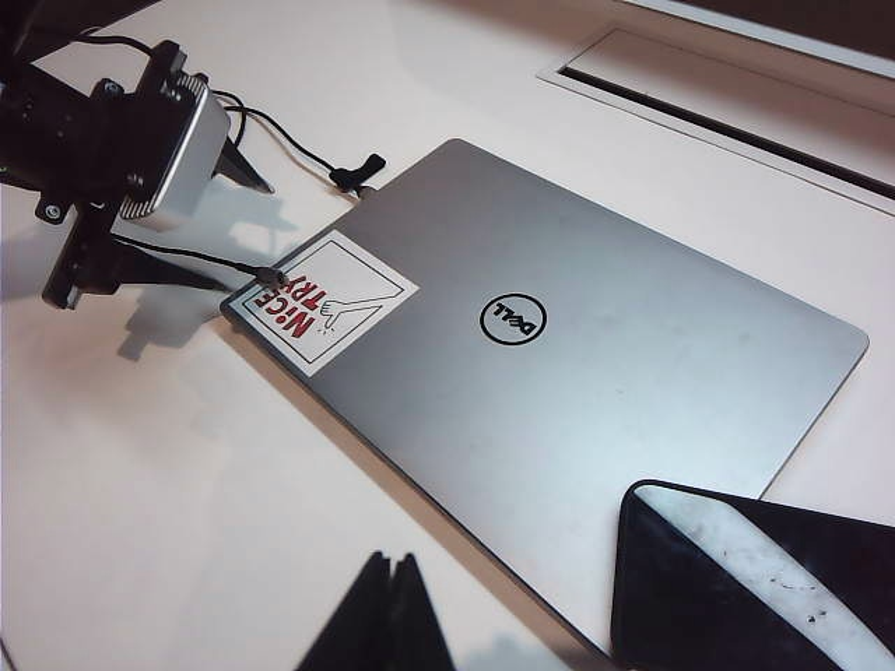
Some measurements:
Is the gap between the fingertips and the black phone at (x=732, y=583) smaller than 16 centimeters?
No
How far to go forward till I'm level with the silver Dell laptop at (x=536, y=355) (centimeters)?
24.5 centimeters ahead.
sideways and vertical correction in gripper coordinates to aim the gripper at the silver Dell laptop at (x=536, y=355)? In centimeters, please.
Go 5.0 centimeters to the right and 12.1 centimeters down.
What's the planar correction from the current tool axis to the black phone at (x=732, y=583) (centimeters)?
The in-plane displacement from the gripper axis to the black phone at (x=732, y=583) amounts to 12.4 centimeters to the right and 15.1 centimeters down.
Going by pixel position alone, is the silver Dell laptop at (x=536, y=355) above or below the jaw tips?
The silver Dell laptop at (x=536, y=355) appears above the jaw tips in the camera image.
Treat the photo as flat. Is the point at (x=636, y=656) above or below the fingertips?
In the photo, the point at (x=636, y=656) is below the fingertips.
